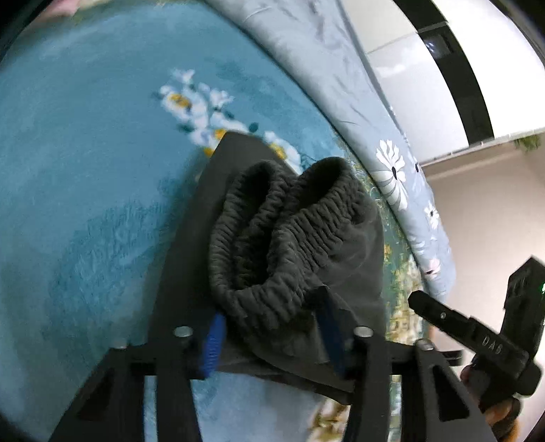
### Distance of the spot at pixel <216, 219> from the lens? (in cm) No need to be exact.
About 15 cm.

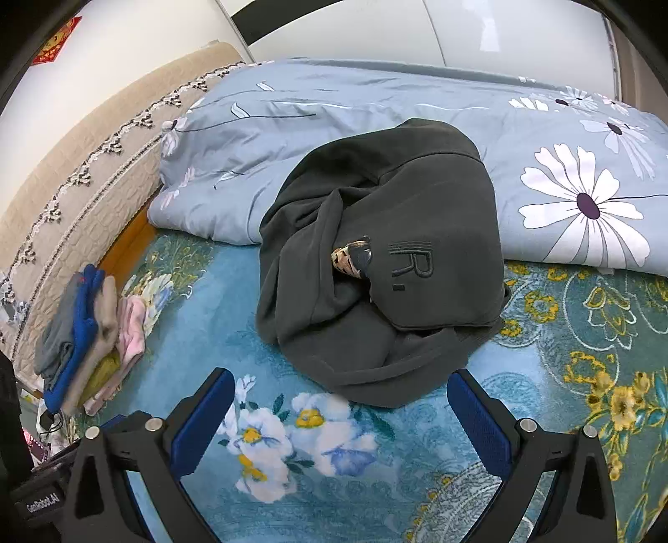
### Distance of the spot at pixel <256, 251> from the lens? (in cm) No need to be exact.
About 42 cm.

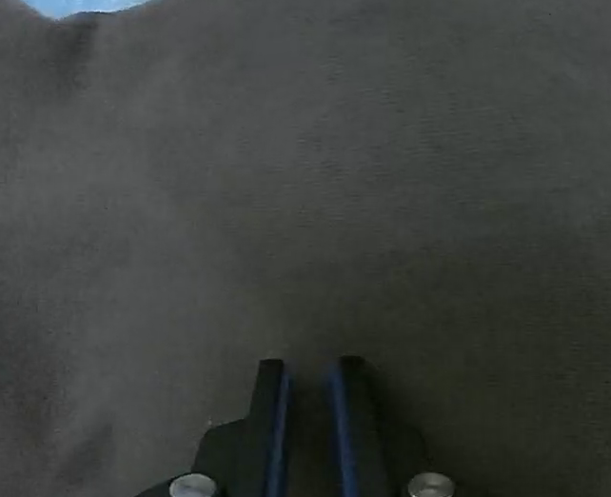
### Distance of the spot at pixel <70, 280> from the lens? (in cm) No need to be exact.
About 15 cm.

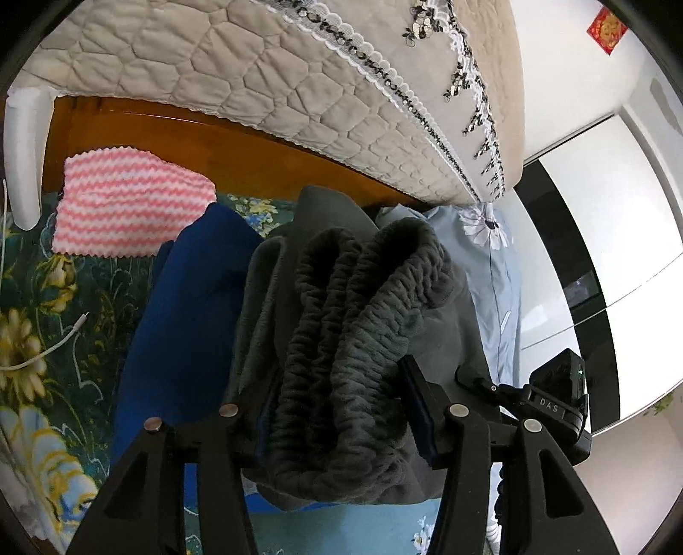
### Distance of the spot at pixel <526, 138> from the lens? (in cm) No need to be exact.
About 89 cm.

